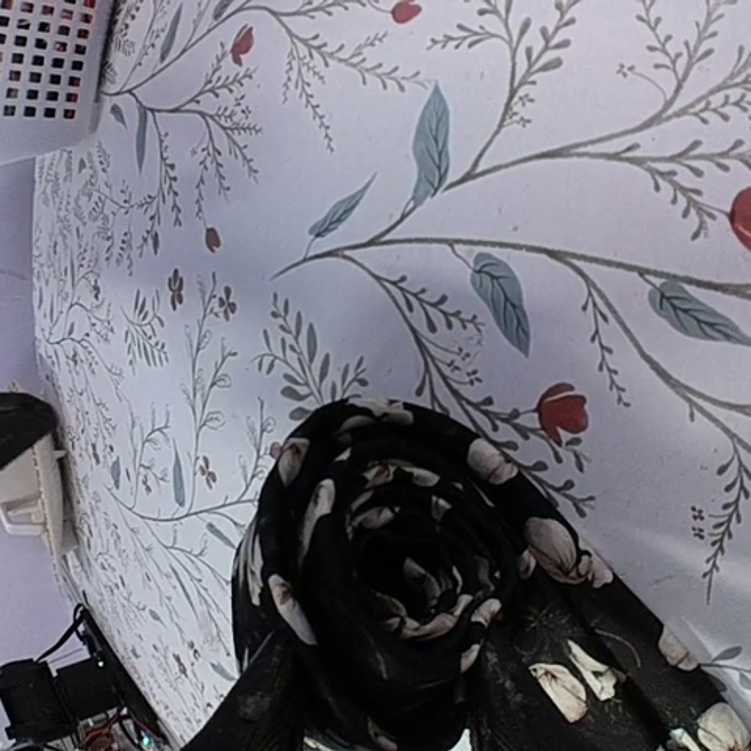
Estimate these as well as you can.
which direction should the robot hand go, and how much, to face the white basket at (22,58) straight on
20.3 cm to the left and 15.4 cm up
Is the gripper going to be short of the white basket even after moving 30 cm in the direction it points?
No
